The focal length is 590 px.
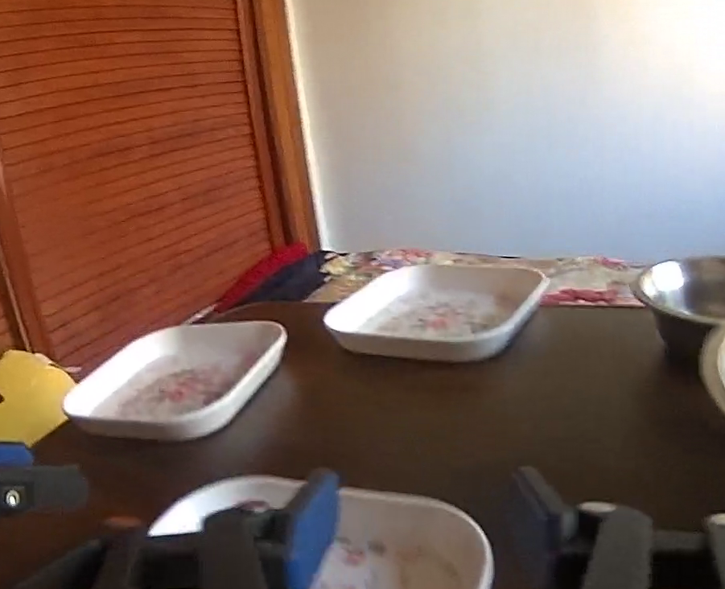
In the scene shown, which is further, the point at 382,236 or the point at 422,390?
the point at 382,236

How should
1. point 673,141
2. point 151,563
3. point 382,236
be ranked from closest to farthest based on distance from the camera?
point 151,563 < point 673,141 < point 382,236

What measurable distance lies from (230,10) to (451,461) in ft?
4.09

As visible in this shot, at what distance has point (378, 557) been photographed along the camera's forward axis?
22.5 centimetres

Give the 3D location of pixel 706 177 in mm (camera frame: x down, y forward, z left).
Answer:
(-422, 1757, -1155)

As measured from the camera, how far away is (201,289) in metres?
1.21

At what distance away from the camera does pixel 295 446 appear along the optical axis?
1.059 ft

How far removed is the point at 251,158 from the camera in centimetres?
133.7

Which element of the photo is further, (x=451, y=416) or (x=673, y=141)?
(x=673, y=141)

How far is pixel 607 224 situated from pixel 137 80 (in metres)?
1.62

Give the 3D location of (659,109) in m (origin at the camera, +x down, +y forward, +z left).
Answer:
(-0.647, 1.763, -0.980)

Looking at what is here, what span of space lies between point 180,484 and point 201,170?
99.3cm

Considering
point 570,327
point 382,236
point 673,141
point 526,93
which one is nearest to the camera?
point 570,327

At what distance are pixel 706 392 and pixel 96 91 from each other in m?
1.02

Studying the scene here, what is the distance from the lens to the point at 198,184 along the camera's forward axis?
119.2 centimetres

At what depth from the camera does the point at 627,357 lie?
0.35 m

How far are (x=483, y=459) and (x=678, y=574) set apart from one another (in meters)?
0.21

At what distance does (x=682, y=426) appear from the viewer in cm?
27.1

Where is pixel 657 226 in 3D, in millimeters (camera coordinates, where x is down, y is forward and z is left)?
(-254, 1897, -1024)

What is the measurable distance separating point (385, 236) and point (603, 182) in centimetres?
90.1

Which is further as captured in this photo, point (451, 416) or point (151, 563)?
point (451, 416)

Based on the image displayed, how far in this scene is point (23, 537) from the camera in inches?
10.56

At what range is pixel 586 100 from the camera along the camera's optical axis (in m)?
1.88
